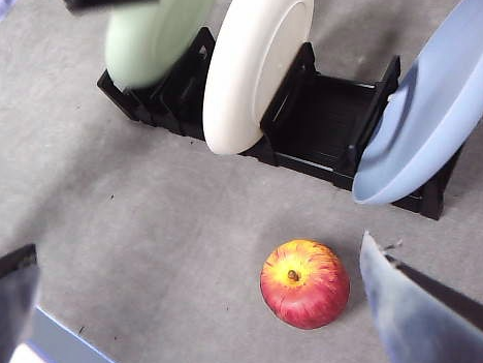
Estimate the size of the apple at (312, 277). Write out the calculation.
Actual span ~ 6.9 cm
Edge pixels: (274, 311), (337, 256)
Span in the image = sqrt((337 - 274)**2 + (311 - 256)**2) = 84 px
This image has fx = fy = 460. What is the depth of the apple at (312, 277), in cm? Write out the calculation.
Distance from the camera = focal length * actual span / span in the image = 460 * 6.9 / 84 = 37.8 cm
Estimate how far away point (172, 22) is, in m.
0.460
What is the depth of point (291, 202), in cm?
48.1
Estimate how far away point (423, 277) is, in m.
0.112
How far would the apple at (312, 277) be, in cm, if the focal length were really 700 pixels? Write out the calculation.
Distance from the camera = focal length * actual span / span in the image = 700 * 6.9 / 84 = 57.5 cm
